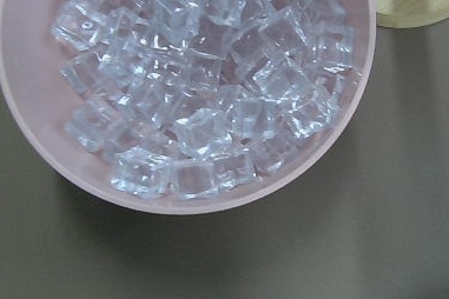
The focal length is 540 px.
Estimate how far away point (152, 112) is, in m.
0.329
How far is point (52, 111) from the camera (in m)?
0.309
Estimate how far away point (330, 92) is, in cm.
30.4
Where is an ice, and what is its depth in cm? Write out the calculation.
Position in the image: (140, 171)
Opposite edges: (114, 163), (168, 182)
Span in pixels = √((168 − 114)² + (182 − 163)²) = 57 px
Real span ≈ 3.1 cm
Distance from the camera = focal length × real span / span in pixels = 540 × 3.1 / 57 = 29.4 cm
